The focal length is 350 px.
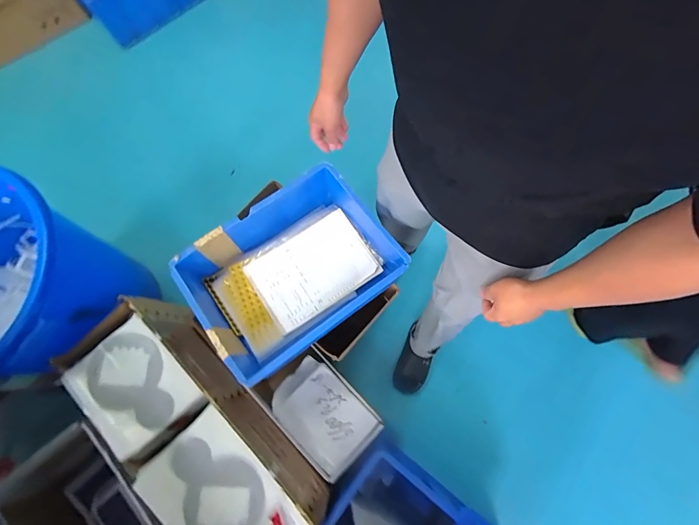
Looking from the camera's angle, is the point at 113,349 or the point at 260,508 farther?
the point at 113,349

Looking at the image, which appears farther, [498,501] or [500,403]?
[500,403]

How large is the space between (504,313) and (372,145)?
21.92 inches

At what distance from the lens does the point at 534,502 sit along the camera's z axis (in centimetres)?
112.0

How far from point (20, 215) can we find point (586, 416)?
1.95 meters

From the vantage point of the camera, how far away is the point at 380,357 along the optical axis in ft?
4.18

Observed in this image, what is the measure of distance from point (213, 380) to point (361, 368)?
1.640 ft

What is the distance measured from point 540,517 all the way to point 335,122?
131.5cm

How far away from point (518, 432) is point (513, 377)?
0.657 ft

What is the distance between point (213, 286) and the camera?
94.7 cm

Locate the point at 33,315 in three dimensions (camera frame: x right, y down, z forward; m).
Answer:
(-0.669, 0.112, 0.732)

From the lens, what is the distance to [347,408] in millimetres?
1005

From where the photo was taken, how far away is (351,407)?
1005 mm

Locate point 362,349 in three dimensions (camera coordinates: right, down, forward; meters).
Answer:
(0.047, 0.317, 1.254)

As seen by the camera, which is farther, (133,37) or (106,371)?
(133,37)

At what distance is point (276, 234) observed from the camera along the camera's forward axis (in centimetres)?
100.1

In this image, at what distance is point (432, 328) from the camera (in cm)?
101.4

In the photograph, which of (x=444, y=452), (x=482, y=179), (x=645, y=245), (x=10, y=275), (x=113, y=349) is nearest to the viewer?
(x=645, y=245)

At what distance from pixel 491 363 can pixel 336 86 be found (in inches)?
49.74

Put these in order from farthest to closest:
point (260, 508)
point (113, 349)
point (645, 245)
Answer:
point (113, 349), point (260, 508), point (645, 245)

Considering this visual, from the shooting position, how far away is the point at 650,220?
0.33 m

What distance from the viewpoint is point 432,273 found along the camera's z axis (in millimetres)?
1300

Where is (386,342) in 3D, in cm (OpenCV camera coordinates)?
(13.7, 29.7, 127.8)
